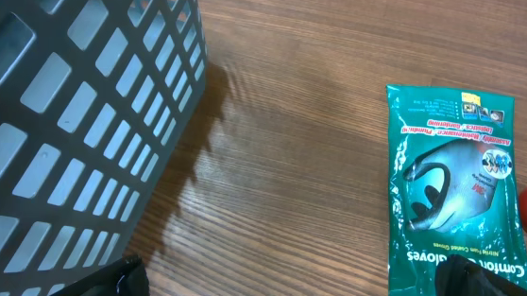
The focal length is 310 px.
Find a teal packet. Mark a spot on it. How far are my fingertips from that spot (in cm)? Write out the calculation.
Where the fingertips would meet: pixel (293, 271), depth ≈ 9.5 cm
Teal packet: pixel (453, 195), depth ≈ 29.8 cm
Ahead = object depth − fingertip depth = 29.8 − 9.5 = 20.3 cm
Right of the fingertips ≈ 15.5 cm
Down from the fingertips ≈ -0.2 cm
Total distance = √(ahead² + right² + down²) = √(20.3² + 15.5² + (-0.2)²) = 25.5 cm
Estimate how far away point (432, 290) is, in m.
0.27
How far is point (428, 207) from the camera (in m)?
0.29
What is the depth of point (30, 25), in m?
0.12
